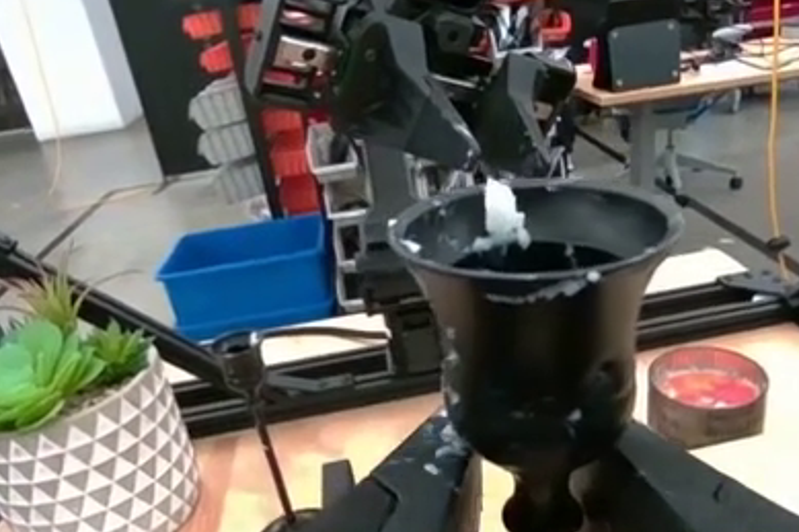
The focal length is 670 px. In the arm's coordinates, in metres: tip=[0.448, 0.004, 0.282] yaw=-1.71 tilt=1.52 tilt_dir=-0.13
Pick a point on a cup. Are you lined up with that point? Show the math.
Cup: pixel (528, 514)
Where the gripper would land if lowered vertically: (519, 420)
Offset right in the picture ≈ -0.001 m
Offset up in the picture ≈ -0.021 m
Picture right, in the arm's axes = (cos(yaw), sin(yaw)) = (cos(-1.71), sin(-1.71)) = (-0.139, -0.990)
Picture up, in the arm's axes = (-sin(yaw), cos(yaw)) = (0.990, -0.139)
Move = offset right × picture right + offset up × picture up = -0.001 × (-0.139, -0.990) + (-0.021) × (0.990, -0.139) = (-0.021, 0.004) m
Goal = tip + move = (0.448, 0.004) + (-0.021, 0.004) = (0.427, 0.008) m
Length of the move = √((-0.021)² + 0.004²) = 0.021 m
Lined up (within 0.02 m)? 0.021 ≥ 0.02, so no
